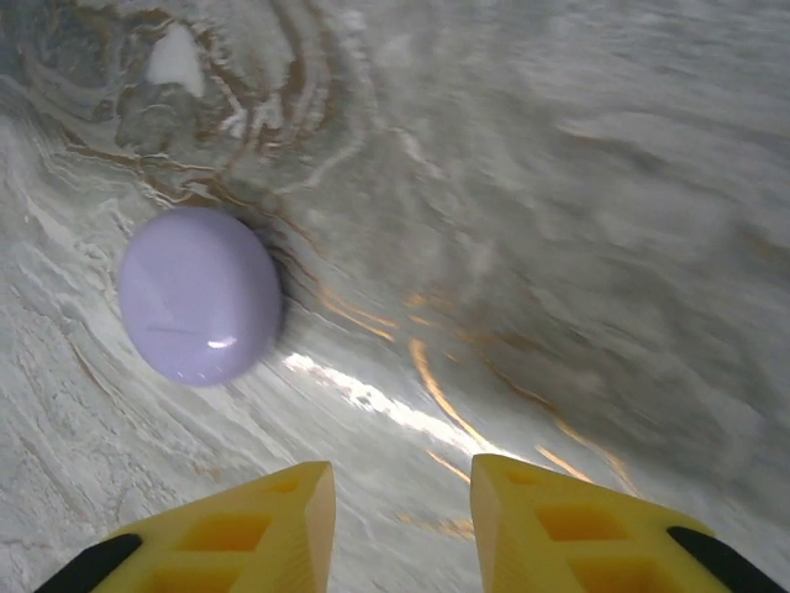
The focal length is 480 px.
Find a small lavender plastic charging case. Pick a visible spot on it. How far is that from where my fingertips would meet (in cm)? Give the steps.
Where the fingertips would meet: pixel (402, 479), depth ≈ 9.4 cm
Small lavender plastic charging case: pixel (199, 287), depth ≈ 12.3 cm
Ahead = object depth − fingertip depth = 12.3 − 9.4 = 2.9 cm
Right of the fingertips ≈ -5.2 cm
Down from the fingertips ≈ -3.8 cm
Straight-line distance = √(ahead² + right² + down²) = √(2.9² + (-5.2)² + (-3.8)²) = 7.1 cm
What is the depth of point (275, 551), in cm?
6.0
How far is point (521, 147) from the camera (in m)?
0.105
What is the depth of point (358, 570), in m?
0.140
